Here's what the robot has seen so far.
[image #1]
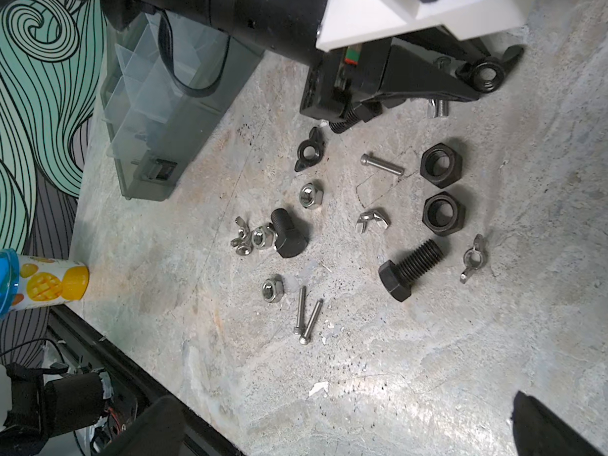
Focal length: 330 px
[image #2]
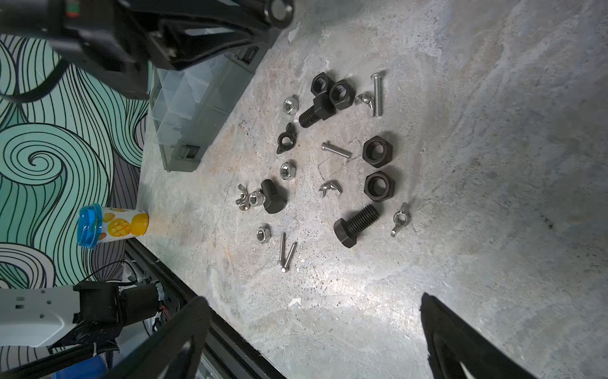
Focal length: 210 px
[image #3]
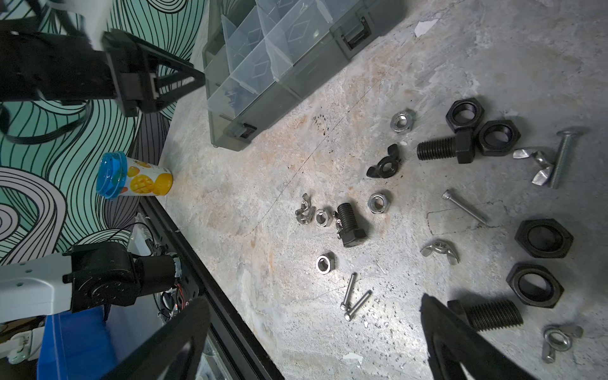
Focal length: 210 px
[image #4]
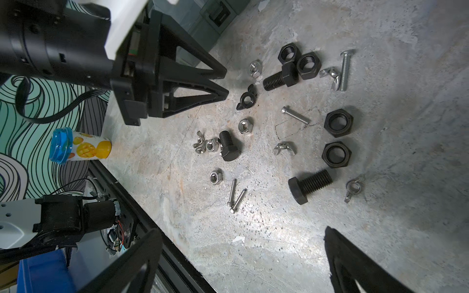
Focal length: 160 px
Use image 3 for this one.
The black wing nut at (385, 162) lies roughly 15.0 cm from the fingertips.
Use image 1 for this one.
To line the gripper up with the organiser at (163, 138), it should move 19.6 cm left and 0.4 cm up.
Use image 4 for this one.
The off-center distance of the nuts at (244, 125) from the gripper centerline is 0.8 cm right.
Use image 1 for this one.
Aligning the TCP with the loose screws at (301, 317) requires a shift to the left.
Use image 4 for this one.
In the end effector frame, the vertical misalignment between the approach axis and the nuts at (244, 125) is 0.5 cm up.
